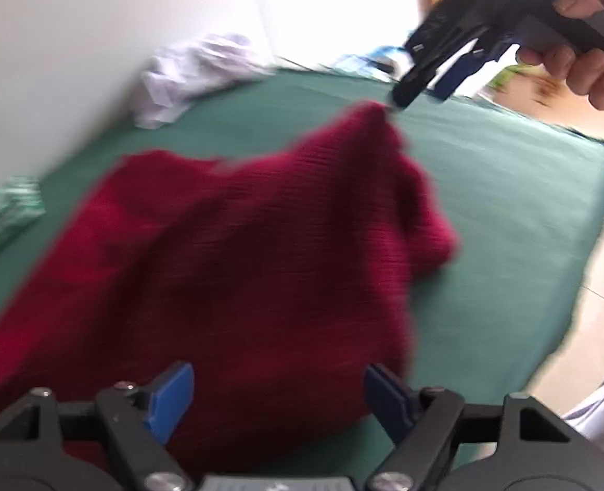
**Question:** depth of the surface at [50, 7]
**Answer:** 50.3 centimetres

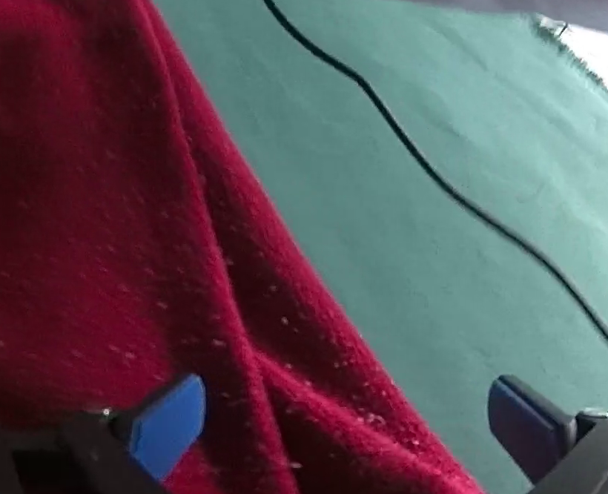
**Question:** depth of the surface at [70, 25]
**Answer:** 30.5 centimetres

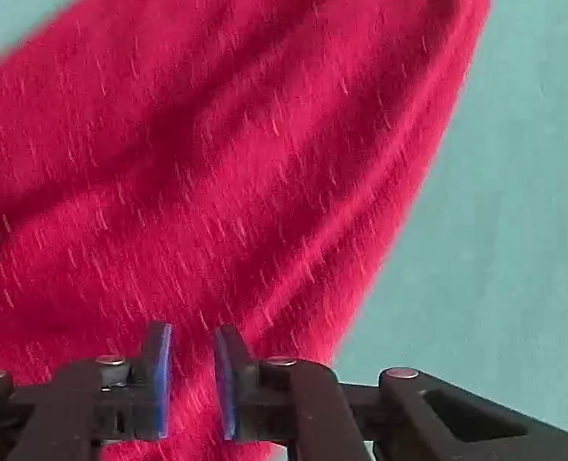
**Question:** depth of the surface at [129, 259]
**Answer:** 21.5 centimetres

